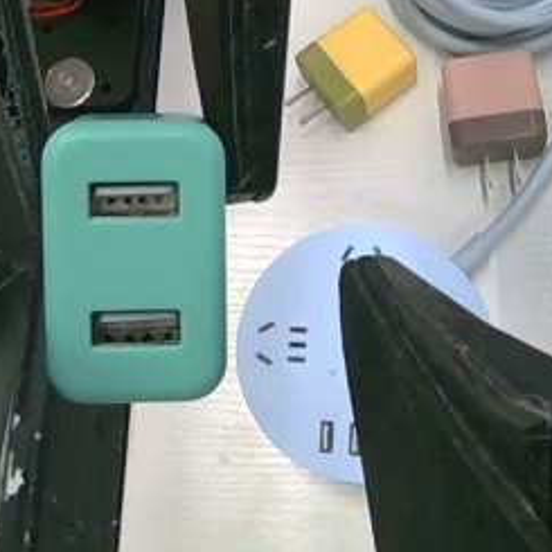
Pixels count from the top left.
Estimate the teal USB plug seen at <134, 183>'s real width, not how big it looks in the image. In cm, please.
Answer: 2.5 cm
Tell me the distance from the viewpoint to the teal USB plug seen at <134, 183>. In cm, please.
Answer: 12.5 cm
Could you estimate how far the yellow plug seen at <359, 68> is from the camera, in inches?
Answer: 16.3 in
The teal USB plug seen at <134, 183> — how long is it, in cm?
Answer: 4.0 cm
